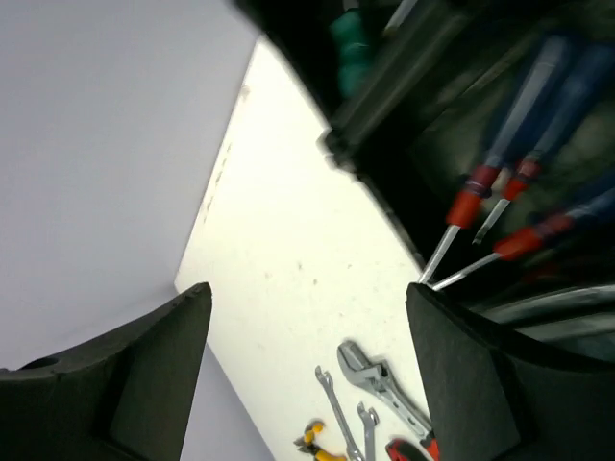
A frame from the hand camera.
farther from camera: the green handle near column 351, row 43 than point column 324, row 244? Answer in JSON.

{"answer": false}

Point column 103, row 151 — depth (centimeters)? Answer in JSON.

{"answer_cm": 37.1}

What depth does the camera see point column 191, row 151 at (centimeters)? Answer in JSON.

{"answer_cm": 45.3}

